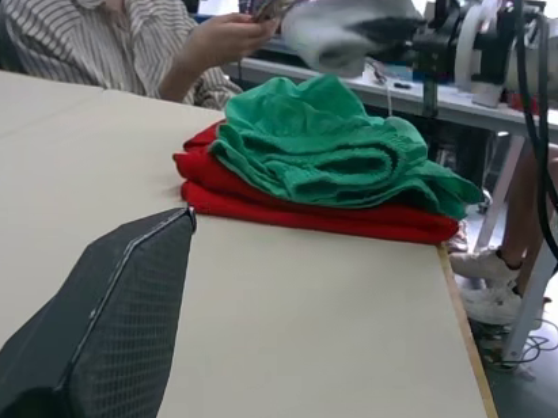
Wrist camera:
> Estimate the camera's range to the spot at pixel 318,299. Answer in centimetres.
Around 32.6 cm.
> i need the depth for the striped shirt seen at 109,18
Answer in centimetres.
Maybe 90.4 cm.
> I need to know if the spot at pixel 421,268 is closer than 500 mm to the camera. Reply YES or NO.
YES
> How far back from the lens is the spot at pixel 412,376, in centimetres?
About 27.4 cm.
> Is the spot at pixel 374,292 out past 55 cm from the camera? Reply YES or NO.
NO
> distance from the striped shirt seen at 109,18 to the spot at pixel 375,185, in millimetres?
approx 681 mm
